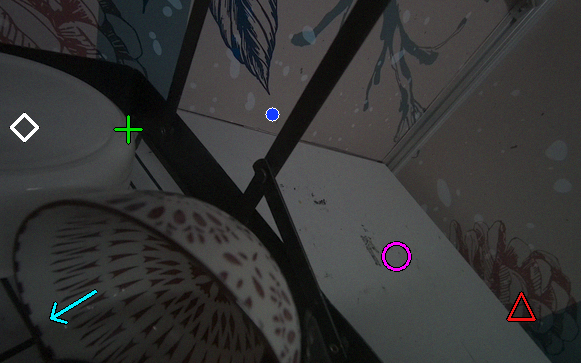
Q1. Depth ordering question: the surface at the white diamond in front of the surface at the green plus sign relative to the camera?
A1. yes

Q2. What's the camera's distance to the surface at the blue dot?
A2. 44.8 cm

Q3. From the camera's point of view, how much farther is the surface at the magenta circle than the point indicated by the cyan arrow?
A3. 24.9 cm

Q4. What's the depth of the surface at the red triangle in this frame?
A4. 46.4 cm

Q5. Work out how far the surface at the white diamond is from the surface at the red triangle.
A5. 72.0 cm

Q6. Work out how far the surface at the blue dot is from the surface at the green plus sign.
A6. 31.6 cm

